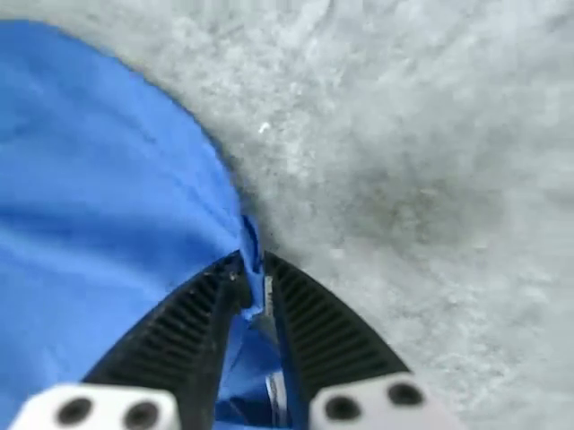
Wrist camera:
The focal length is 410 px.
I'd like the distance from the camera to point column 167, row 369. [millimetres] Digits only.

86

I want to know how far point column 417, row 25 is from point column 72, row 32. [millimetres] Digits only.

85

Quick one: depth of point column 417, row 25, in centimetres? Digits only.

9.4

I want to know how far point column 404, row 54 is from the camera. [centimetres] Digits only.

9.8

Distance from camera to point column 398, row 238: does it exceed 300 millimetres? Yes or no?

no

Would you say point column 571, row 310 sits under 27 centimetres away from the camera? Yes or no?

yes

